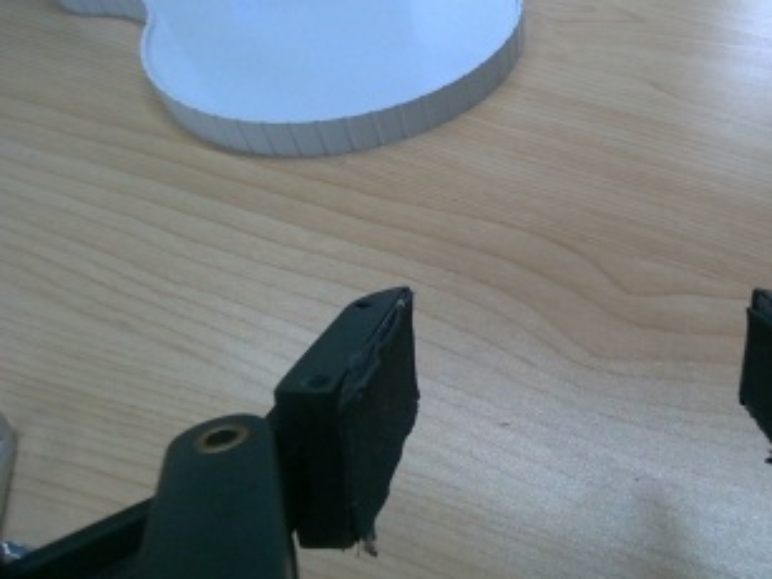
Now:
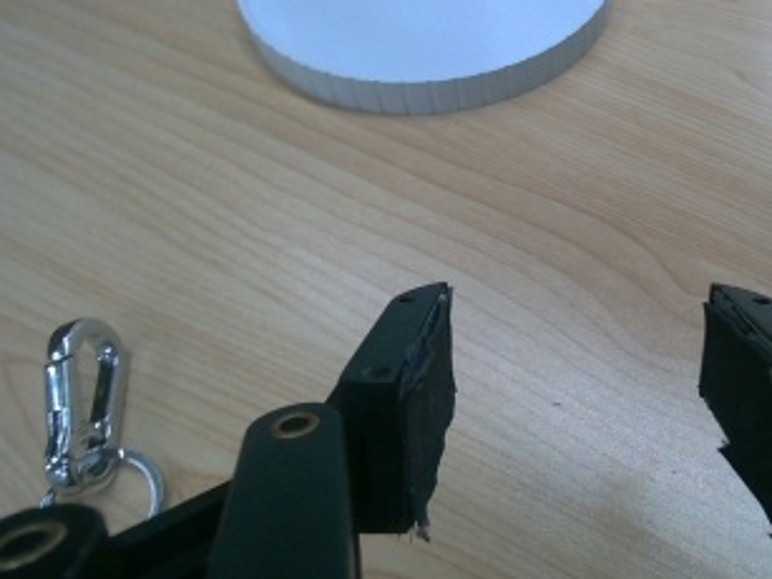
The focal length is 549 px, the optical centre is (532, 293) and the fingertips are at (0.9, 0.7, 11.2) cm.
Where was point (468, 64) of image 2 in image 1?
[383, 98]
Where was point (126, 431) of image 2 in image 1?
[11, 522]
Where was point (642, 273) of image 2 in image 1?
[580, 279]
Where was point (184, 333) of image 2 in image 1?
[84, 403]
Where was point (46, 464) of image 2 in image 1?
out of view
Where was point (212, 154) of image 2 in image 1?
[118, 215]
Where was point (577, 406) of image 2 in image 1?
[525, 423]
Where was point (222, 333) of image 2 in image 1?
[129, 397]
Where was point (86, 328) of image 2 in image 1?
out of view
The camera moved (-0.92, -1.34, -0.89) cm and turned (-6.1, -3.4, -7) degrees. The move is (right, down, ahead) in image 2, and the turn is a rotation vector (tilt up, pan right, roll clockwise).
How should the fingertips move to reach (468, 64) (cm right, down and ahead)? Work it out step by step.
Match in image 1: (383, 98)
Lens distortion: small
Corrected for the turn = (383, 98) rotated by (6.1, 3.4, 7) degrees = (441, 17)
Disparity in y = 17 - 64 = -47 px
Pixels from centre = 17 - 293 = -276 px
Depth = (focal length · move down - pixels from centre · move ahead) / disparity = (549 · (-1.34) - (-276) · (-0.89)) / (-47) = (-735.66 - 245.64) / (-47) = -981.3 / (-47) = 20.9 cm
Right of the camera = (x - centre x) · depth / focal length = (468 - 532) · 20.9 / 549 = -2.4 cm
Down from the camera = (y - centre y) · depth / focal length = (64 - 293) · 20.9 / 549 = -8.7 cm
From the fingertips = (right, down, depth) - fingertips = (-2.4, -8.7, 20.9) - (0.9, 0.7, 11.2) = (-3.3, -9.4, 9.7) cm
Would the fingertips close on that exact spot? no
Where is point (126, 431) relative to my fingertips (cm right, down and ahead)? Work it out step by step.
Match in image 1: (11, 522)
Lens distortion: small
Corrected for the turn = (11, 522) rotated by (6.1, 3.4, 7) degrees = (66, 389)
Disparity in x = 66 - 126 = -60 px
Pixels from centre = 66 - 532 = -466 px
Depth = (focal length · move right - pixels from centre · move ahead) / disparity = (549 · (-0.92) - (-466) · (-0.89)) / (-60) = (-505.08 - 414.74) / (-60) = -919.82 / (-60) = 15.3 cm
Right of the camera = (x - centre x) · depth / focal length = (126 - 532) · 15.3 / 549 = -11.3 cm
Down from the camera = (y - centre y) · depth / focal length = (431 - 293) · 15.3 / 549 = 3.8 cm
From the fingertips = (right, down, depth) - fingertips = (-11.3, 3.8, 15.3) - (0.9, 0.7, 11.2) = (-12.2, 3.1, 4.1) cm
Would the fingertips close on that exact spot? no
